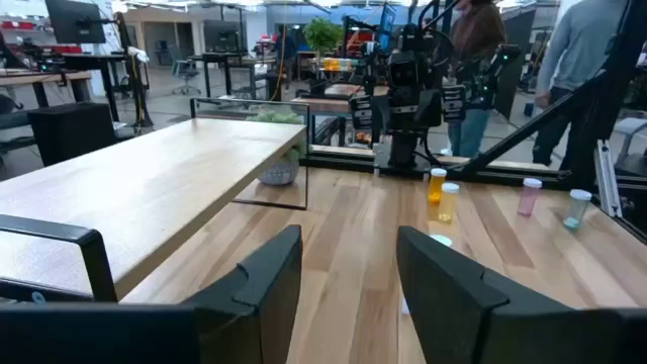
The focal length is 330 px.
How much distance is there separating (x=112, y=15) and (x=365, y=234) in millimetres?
4728

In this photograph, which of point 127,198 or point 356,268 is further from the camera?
point 356,268

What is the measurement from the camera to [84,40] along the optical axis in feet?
11.367

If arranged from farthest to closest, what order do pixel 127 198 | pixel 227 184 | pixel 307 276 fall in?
pixel 307 276 > pixel 227 184 > pixel 127 198

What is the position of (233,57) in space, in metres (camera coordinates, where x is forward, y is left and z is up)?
(4.152, 1.179, 1.624)

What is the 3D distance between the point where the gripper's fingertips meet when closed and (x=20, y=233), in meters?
0.153

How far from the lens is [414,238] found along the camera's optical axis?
0.309ft

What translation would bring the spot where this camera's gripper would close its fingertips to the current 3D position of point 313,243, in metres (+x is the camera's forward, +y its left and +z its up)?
(0.365, 0.027, -0.066)

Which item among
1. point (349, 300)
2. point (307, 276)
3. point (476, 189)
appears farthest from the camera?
point (476, 189)

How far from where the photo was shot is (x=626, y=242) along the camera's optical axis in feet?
1.618

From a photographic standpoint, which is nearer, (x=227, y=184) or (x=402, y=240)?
(x=402, y=240)

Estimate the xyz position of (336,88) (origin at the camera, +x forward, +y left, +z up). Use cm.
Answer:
(216.6, -6.9, 63.6)

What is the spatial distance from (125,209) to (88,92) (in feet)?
13.055

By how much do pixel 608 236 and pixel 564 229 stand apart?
59mm

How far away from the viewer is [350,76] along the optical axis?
89.09 inches

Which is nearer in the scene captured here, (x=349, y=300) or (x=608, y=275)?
(x=349, y=300)

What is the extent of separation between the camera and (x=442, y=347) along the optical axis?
76 millimetres

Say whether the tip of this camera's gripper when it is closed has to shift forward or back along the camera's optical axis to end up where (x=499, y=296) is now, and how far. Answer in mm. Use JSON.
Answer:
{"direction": "back", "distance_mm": 47}

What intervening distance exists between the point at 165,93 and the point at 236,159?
477.1cm

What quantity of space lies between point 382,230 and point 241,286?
46.4 centimetres

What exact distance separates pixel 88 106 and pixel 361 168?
325.8cm

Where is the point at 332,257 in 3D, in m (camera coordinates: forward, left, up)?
(0.444, -0.009, -0.098)

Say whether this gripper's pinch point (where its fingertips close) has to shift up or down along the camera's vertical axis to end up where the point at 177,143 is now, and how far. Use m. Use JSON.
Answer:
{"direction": "up", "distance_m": 0.071}

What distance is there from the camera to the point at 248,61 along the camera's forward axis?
3.949 metres

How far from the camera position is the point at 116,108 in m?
4.045

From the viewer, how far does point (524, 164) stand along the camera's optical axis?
77.2cm

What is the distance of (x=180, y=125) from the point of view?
1.620 feet
